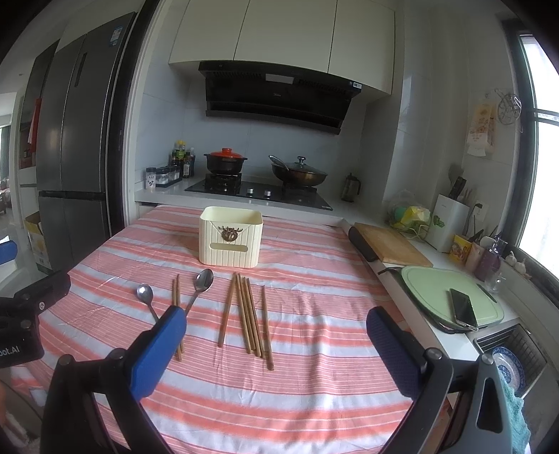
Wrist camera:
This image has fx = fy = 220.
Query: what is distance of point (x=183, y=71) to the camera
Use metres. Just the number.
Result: 1.015
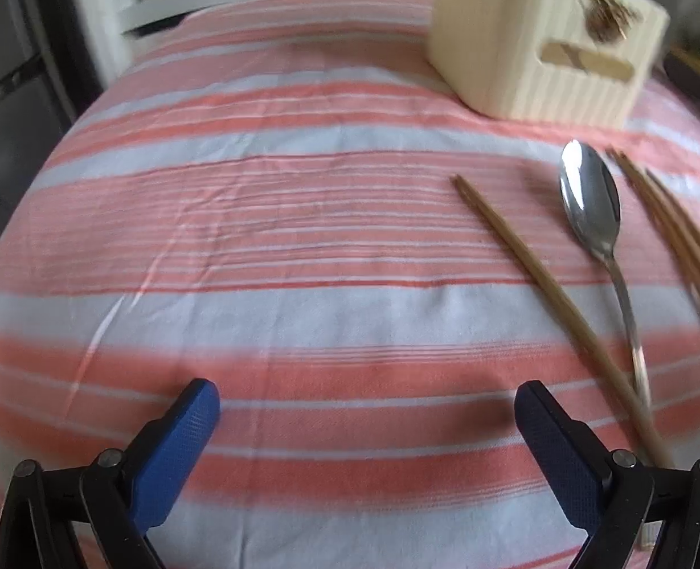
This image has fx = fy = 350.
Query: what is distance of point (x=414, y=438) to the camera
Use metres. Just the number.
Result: 0.102
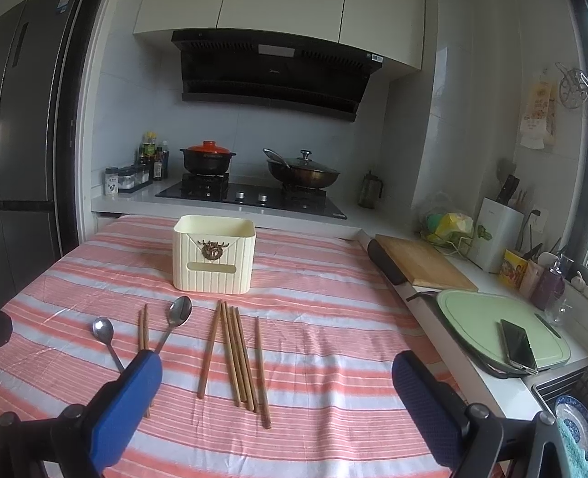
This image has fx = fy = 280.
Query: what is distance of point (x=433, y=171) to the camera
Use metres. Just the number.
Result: 1.013
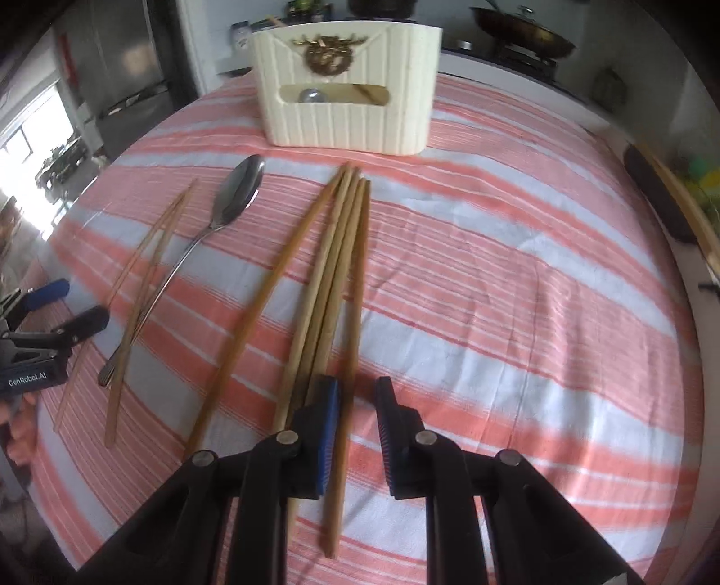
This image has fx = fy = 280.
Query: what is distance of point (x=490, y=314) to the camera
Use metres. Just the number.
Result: 0.140
